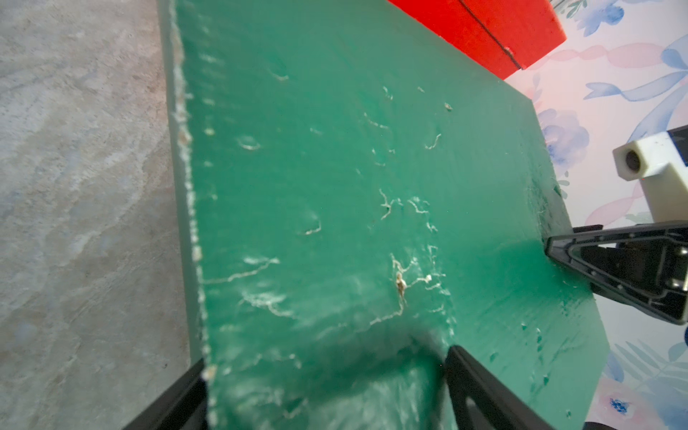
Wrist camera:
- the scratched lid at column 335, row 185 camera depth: 0.083 m.
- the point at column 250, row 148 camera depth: 0.068 m.
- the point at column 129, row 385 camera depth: 0.160 m.
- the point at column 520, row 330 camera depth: 0.139 m.
